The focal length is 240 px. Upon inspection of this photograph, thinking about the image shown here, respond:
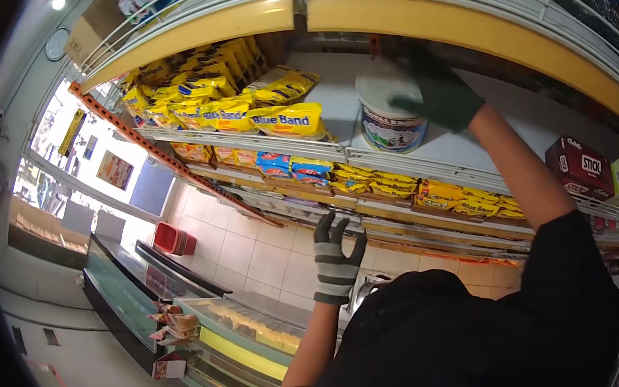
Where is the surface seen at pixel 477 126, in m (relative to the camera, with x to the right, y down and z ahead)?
(0.243, -0.098, 0.274)

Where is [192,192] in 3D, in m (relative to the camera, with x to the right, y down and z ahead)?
(-1.549, -0.003, 2.851)

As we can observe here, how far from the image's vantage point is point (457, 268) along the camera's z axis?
175.0cm

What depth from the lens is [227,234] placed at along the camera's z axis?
248.9 cm

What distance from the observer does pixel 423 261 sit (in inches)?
73.81

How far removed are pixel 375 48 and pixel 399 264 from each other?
1.809m

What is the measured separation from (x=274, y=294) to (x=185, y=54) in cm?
204.7

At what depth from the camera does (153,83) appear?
671 mm

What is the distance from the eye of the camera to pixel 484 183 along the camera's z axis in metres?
0.417

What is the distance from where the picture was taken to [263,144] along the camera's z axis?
58.3 cm

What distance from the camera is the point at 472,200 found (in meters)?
0.588

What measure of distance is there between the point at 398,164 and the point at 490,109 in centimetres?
23.8

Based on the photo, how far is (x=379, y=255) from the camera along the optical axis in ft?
6.480

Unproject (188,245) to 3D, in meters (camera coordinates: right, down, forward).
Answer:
(-1.394, 0.584, 2.415)

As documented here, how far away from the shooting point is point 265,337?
1.313m
